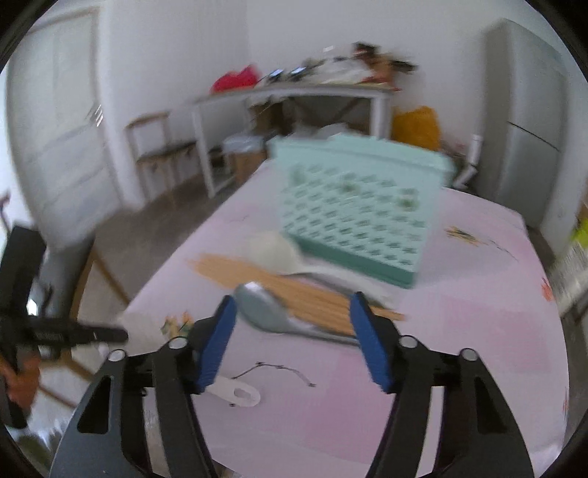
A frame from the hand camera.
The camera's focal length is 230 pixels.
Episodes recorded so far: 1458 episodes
1. Report the depth value at the point at (265, 307). (in cm) Leave out the unit.
20.7
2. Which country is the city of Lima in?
Peru
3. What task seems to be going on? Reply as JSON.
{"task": "putting utensils into the green holder"}
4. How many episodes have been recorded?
1458 episodes
5. In this picture, how far from the camera is the pink cartoon-print cloth at (455, 347), in cm? Leave out the unit.
16.8
6. Need depth of the mint green utensil holder at (360, 217) from the camera. (in cm) Leave out the unit.
21.8
7. How far from the camera would you say the spot at (178, 360) is, in cm? Leave out the unit.
6.4
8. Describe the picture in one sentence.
Black and blue robot grippers reach over a table with a pink printed cloth, where several utensils lie in front of a mint green slotted container.
